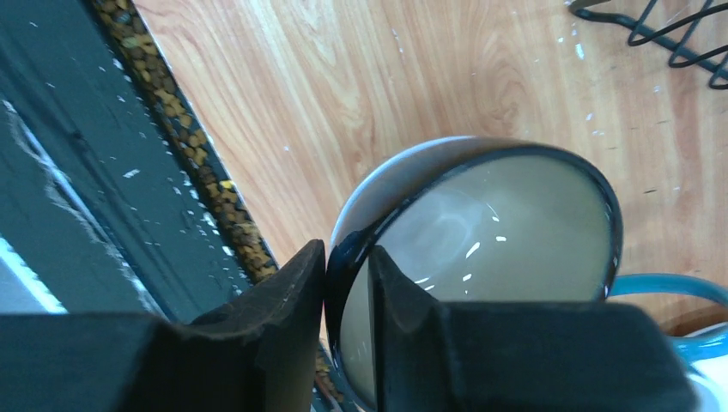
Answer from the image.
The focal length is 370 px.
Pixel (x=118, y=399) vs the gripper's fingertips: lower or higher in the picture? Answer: lower
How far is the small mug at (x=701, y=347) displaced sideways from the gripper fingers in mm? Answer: right: 242
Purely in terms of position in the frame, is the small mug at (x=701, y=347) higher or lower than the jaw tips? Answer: lower
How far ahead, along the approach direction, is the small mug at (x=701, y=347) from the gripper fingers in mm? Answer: 5
